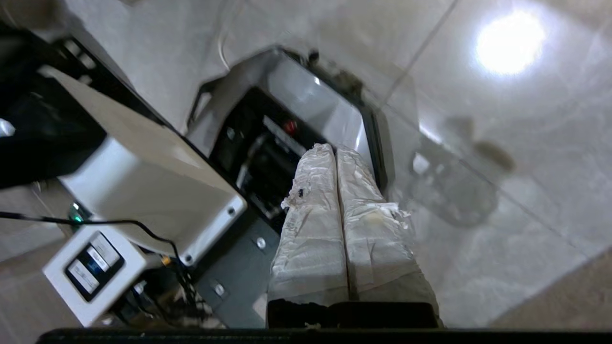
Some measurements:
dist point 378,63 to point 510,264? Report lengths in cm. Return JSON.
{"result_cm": 57.8}
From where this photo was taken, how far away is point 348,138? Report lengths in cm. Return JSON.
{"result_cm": 60.9}
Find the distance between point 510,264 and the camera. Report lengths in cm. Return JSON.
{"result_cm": 72.5}
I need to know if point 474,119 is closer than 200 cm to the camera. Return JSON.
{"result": true}
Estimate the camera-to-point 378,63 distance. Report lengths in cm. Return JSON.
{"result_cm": 78.2}
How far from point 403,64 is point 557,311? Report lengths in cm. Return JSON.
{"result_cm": 66.6}
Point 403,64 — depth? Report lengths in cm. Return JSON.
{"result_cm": 75.1}
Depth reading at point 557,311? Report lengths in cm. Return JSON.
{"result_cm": 69.6}
